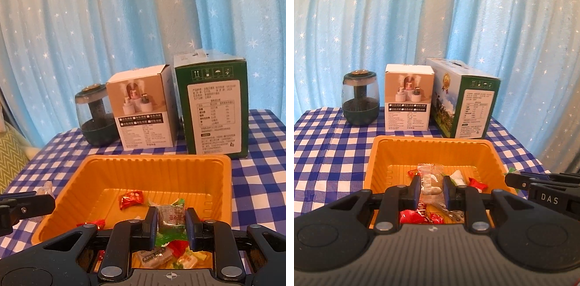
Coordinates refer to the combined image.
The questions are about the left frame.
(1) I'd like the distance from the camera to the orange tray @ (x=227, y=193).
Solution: 243 millimeters
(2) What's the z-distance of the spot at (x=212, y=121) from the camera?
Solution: 364 millimeters
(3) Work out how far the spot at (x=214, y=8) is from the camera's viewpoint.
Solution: 542 millimeters
